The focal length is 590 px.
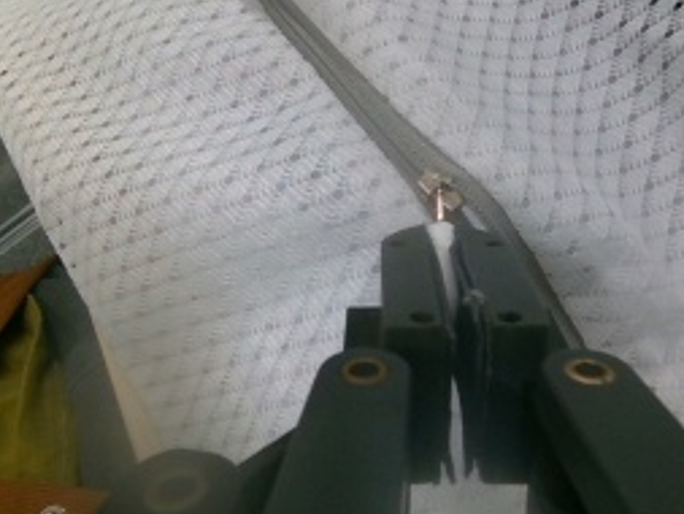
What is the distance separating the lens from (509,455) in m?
0.079

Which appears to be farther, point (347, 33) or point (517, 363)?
point (347, 33)

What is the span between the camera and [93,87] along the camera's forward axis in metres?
0.179

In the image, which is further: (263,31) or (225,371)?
(263,31)

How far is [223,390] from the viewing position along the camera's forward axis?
0.149 metres

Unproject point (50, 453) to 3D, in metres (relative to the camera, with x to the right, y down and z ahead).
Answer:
(-0.126, 0.085, 0.267)

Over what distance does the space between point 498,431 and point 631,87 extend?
0.405 feet

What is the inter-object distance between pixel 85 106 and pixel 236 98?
0.047 metres

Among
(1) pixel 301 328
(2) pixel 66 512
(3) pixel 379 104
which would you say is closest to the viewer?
(1) pixel 301 328

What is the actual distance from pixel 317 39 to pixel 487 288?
0.112 meters

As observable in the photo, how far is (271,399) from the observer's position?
0.139m

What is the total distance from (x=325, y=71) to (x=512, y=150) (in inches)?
2.25

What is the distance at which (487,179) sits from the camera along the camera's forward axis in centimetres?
15.8

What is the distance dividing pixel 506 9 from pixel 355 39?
4.6 centimetres

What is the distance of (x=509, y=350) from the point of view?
76mm

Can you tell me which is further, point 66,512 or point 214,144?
point 66,512

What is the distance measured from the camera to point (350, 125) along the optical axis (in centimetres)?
16.0

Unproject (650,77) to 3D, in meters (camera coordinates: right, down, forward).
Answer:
(0.087, -0.050, 0.156)

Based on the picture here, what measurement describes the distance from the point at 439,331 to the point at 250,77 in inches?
4.55

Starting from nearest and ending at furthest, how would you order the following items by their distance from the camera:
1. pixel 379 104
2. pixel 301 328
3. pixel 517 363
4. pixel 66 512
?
pixel 517 363 < pixel 301 328 < pixel 379 104 < pixel 66 512

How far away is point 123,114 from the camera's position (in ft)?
0.568

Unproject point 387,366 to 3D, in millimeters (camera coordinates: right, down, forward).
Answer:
(6, 13, 72)

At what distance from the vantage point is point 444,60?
168 millimetres
